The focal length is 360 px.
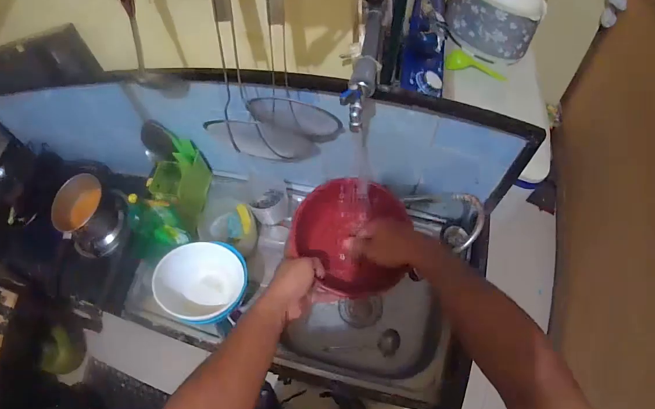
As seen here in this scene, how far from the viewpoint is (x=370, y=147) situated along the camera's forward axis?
671 mm

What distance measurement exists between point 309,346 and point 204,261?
333mm

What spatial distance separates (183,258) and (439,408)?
1.948ft

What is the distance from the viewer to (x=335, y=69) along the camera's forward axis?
635 mm

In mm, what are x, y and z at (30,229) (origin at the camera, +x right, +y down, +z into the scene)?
(-993, 49, 913)

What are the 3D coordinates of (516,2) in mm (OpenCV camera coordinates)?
(465, -493, 676)

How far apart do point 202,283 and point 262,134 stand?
31.6 centimetres

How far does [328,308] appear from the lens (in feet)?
2.748

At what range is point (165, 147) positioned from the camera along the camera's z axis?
30.48 inches

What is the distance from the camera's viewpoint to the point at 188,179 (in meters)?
0.780

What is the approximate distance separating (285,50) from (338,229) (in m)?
0.343

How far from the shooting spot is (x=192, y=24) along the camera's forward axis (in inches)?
23.35

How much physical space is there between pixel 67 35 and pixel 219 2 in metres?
0.458

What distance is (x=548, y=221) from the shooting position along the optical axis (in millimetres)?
1531

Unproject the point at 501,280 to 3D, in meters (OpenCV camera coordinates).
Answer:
(0.731, 0.287, 1.349)

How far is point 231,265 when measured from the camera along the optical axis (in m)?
0.697

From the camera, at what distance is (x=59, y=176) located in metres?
0.944

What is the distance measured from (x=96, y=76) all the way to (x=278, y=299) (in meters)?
0.710
